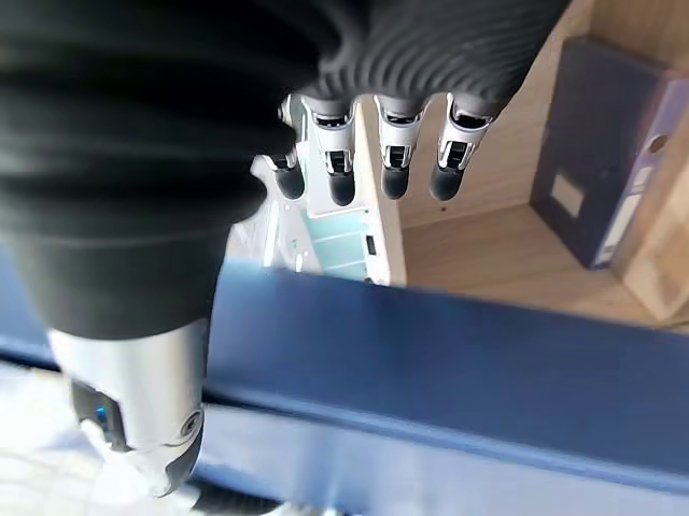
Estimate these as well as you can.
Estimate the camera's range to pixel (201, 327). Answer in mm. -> 78 millimetres
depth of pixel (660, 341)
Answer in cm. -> 11.7 centimetres
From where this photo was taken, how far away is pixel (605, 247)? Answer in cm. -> 53.7 centimetres
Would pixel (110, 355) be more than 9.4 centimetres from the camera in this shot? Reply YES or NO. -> NO
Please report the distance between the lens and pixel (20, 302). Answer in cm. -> 13.5 centimetres
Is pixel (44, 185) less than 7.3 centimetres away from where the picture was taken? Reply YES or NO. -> YES
